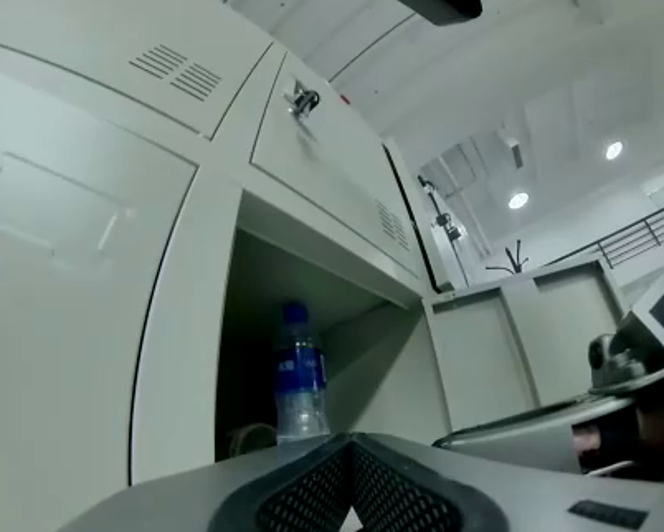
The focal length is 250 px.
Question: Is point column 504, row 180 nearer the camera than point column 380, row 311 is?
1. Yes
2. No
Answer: 2

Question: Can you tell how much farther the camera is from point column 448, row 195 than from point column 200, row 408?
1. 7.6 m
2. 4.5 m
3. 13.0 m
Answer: 2

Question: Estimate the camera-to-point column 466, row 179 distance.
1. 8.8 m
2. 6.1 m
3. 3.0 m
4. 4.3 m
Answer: 4

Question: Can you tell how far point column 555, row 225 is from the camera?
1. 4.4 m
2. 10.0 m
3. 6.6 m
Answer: 1

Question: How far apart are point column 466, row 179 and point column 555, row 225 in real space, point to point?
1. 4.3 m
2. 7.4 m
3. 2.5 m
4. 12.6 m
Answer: 3

